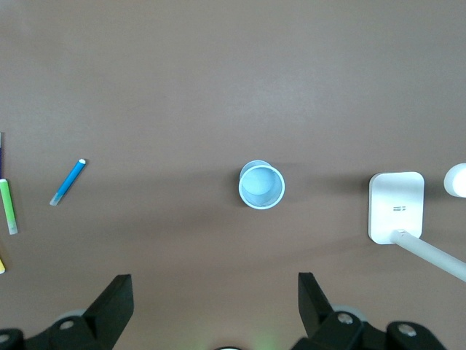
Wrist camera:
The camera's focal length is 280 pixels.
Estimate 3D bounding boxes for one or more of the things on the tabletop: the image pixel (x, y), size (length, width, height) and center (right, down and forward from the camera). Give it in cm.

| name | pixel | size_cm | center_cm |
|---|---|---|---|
| light blue cup | [261, 187] | [9.7, 9.3, 10.0] | [5.8, 1.6, 59.9] |

